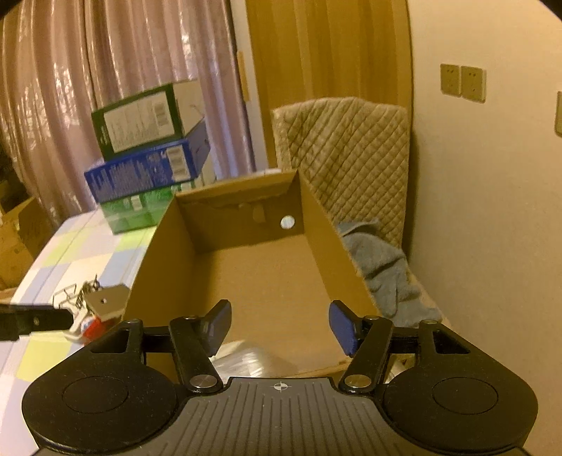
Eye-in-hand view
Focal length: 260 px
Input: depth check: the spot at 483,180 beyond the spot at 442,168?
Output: Nope
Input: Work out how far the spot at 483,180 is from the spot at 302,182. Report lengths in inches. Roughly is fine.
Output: 20 inches
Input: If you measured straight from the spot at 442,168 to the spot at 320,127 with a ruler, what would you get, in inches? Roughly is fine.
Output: 15 inches
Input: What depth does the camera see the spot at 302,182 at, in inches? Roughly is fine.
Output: 16 inches
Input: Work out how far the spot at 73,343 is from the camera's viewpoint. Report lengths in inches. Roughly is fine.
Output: 13 inches
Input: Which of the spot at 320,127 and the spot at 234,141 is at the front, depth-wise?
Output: The spot at 320,127
